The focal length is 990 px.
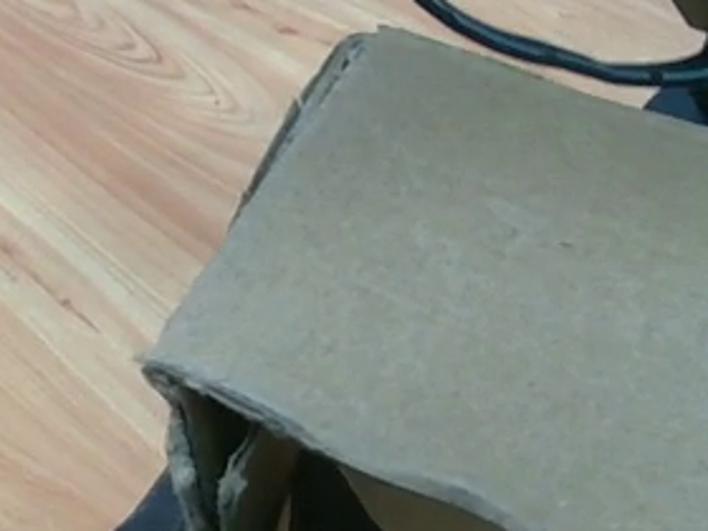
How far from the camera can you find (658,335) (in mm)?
91

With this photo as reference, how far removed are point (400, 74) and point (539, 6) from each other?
0.436 meters

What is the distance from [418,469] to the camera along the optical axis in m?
0.082

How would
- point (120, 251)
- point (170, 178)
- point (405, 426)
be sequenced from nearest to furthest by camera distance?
point (405, 426)
point (120, 251)
point (170, 178)

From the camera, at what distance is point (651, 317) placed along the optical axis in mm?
92

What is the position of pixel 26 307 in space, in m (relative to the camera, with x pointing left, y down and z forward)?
(0.114, 0.014, 0.333)

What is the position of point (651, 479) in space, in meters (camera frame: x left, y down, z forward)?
(-0.024, 0.018, 0.083)

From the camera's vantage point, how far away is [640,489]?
8.2 centimetres

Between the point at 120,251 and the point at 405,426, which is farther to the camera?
the point at 120,251

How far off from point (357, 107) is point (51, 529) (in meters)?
0.208

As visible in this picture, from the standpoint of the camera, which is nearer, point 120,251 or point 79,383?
point 79,383

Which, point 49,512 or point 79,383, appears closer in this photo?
point 49,512

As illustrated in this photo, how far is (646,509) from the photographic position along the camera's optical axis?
0.266ft

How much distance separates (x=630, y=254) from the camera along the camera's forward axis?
0.095 meters

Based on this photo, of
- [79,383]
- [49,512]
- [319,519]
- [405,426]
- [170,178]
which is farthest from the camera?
[170,178]

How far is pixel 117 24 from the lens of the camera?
47.7cm

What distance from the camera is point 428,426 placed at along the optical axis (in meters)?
0.085

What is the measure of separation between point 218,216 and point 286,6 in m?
0.165

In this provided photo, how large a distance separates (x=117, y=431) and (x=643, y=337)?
234mm

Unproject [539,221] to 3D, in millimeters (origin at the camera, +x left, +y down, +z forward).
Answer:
(-18, -4, 97)

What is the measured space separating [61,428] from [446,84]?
22.6 centimetres

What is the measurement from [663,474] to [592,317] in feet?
0.051

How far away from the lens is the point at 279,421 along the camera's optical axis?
0.085 meters
